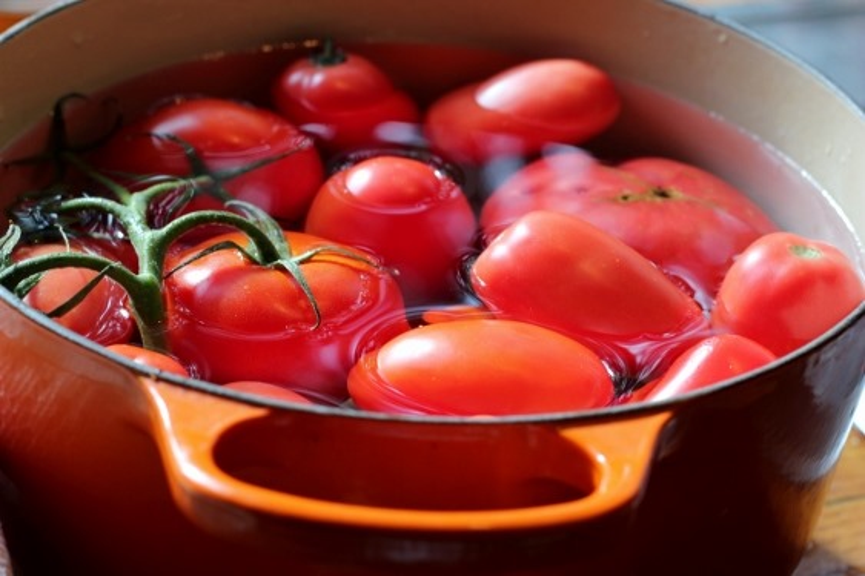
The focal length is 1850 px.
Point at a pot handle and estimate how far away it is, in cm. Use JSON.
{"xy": [265, 507], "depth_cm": 41.3}
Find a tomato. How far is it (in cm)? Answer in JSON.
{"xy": [641, 209], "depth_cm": 59.2}
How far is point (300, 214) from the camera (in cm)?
60.8
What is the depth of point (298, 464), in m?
0.447
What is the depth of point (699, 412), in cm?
44.4
